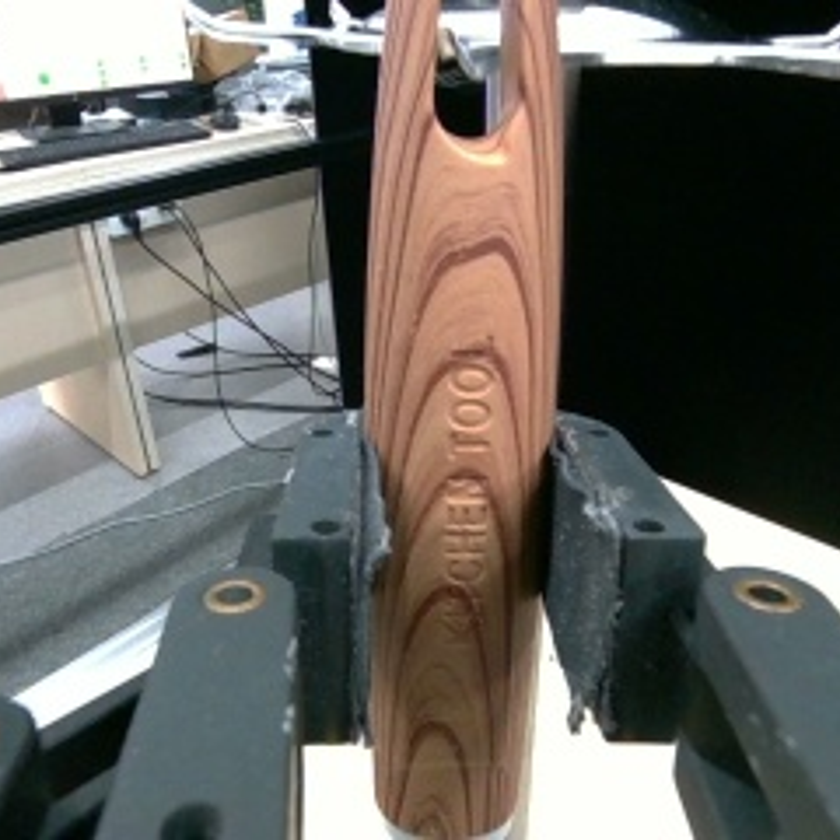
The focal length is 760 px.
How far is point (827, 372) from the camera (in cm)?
59.5
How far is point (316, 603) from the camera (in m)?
0.076
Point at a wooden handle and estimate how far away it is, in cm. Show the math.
Location: (467, 194)
Opposite edges: (368, 415), (550, 420)
Span in pixels = √((550 - 368)² + (420 - 415)²) = 182 px
Physical span ≈ 2.2 cm
Distance = focal length · physical span / span in pixels = 760 · 2.2 / 182 = 9.2 cm
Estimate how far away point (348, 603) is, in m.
0.077
